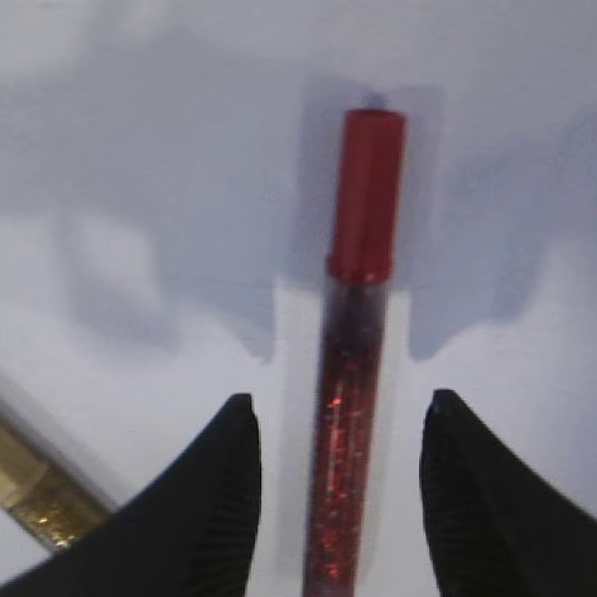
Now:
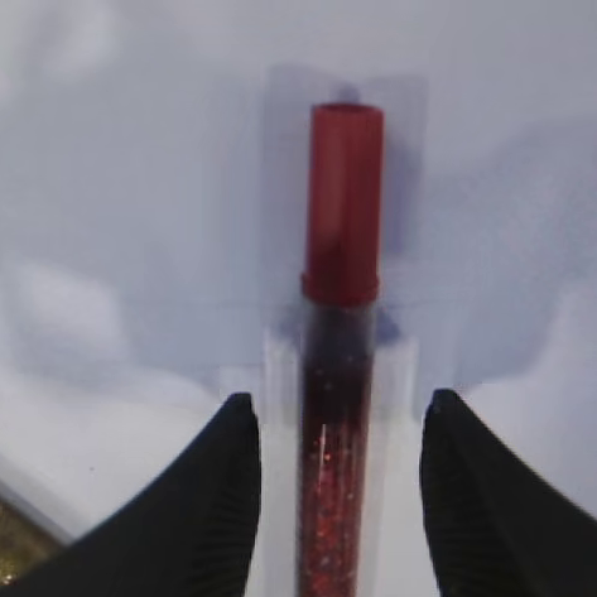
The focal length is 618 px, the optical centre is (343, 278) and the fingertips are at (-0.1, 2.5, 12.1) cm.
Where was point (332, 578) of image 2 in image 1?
[339, 531]
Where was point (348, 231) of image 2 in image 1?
[369, 221]
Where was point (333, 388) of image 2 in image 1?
[349, 355]
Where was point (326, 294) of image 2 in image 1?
[346, 274]
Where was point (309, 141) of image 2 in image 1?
[341, 142]
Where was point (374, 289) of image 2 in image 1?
[388, 270]
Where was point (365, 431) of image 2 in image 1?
[374, 396]
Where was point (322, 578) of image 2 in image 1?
[330, 532]
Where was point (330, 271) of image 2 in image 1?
[350, 255]
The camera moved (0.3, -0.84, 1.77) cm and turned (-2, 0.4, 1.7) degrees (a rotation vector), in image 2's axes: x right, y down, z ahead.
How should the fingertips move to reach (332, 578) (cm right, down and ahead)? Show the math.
In image 1: (339, 531)
Lens distortion: small
Without the rotation = (339, 531) rotated by (2, -0.4, -1.7) degrees = (342, 506)
Parallax in y = 506 − 578 = -72 px
Pixels from centre = 506 − 278 = 228 px
Depth = (focal length × move down − pixels from centre × move ahead) / parallax = (618 × (-0.84) − 228 × 1.77) / (-72) = (-519.12 − 403.56) / (-72) = -922.68 / (-72) = 12.8 cm
Right of the camera = (x − centre x) × depth / focal length = (332 − 343) × 12.8 / 618 = -0.2 cm
Down from the camera = (y − centre y) × depth / focal length = (578 − 278) × 12.8 / 618 = 6.2 cm
From the fingertips = (right, down, depth) − fingertips = (-0.2, 6.2, 12.8) − (-0.1, 2.5, 12.1) = (-0.1, 3.7, 0.7) cm
Is that point where the fingertips would close? no
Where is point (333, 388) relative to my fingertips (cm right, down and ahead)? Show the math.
In image 1: (349, 355)
Lens distortion: small
Without the rotation = (349, 355) rotated by (2, -0.4, -1.7) degrees = (347, 333)
Parallax in y = 333 − 388 = -55 px
Pixels from centre = 333 − 278 = 55 px
Depth = (focal length × move down − pixels from centre × move ahead) / parallax = (618 × (-0.84) − 55 × 1.77) / (-55) = (-519.12 − 97.35) / (-55) = -616.47 / (-55) = 11.2 cm
Right of the camera = (x − centre x) × depth / focal length = (333 − 343) × 11.2 / 618 = -0.2 cm
Down from the camera = (y − centre y) × depth / focal length = (388 − 278) × 11.2 / 618 = 2.0 cm
From the fingertips = (right, down, depth) − fingertips = (-0.2, 2.0, 11.2) − (-0.1, 2.5, 12.1) = (-0.1, -0.5, -0.9) cm
Is that point where the fingertips would close? yes
